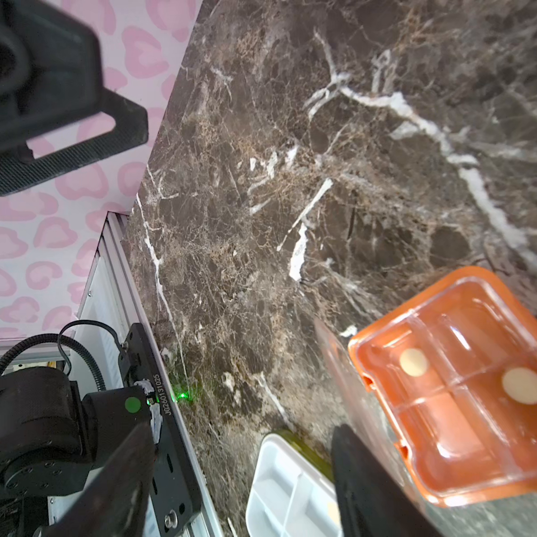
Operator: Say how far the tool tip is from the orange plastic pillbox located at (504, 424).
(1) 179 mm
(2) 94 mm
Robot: (2)
